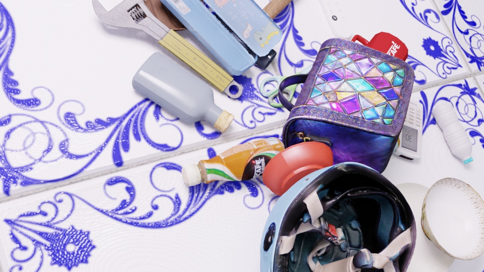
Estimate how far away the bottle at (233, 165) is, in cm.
70.3
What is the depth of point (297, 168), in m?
0.690
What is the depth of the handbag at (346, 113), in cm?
76.5
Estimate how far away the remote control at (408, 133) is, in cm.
89.8
